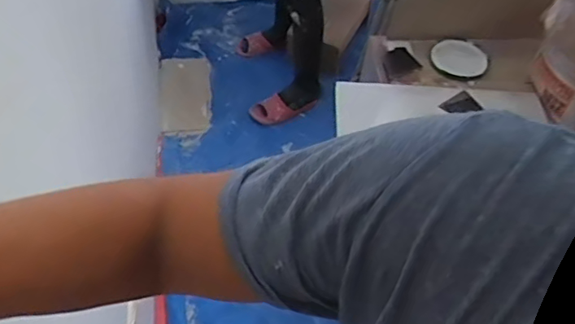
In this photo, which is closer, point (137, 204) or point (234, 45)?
point (137, 204)

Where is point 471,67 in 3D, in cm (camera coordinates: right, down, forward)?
(57.7, -29.5, 173.3)

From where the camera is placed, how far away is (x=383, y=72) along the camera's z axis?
1.597m

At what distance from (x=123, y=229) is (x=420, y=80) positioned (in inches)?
53.75

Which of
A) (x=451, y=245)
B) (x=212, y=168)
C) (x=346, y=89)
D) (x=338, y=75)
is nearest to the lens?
(x=451, y=245)

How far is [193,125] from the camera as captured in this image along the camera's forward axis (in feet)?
6.719

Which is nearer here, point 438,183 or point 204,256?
point 438,183

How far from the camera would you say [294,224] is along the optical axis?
1.057 feet

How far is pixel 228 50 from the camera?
234.8 cm

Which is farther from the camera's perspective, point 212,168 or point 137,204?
point 212,168

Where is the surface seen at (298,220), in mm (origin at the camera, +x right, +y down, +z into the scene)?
(7, 34, 320)

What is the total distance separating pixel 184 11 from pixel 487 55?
50.28 inches

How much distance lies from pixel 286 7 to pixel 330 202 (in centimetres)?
169.2

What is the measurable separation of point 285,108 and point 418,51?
1.830 feet

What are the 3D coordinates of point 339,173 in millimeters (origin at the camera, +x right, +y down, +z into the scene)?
(29, 7, 304)

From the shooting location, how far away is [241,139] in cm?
207.1

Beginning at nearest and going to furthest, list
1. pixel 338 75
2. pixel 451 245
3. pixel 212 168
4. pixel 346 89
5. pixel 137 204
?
pixel 451 245
pixel 137 204
pixel 346 89
pixel 212 168
pixel 338 75

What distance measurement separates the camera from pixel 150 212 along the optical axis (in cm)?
38.0

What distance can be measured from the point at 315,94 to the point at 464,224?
2019mm

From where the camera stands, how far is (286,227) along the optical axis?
326mm

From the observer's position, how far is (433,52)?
1.673 metres

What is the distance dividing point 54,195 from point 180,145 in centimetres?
162.9

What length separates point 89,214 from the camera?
1.192ft
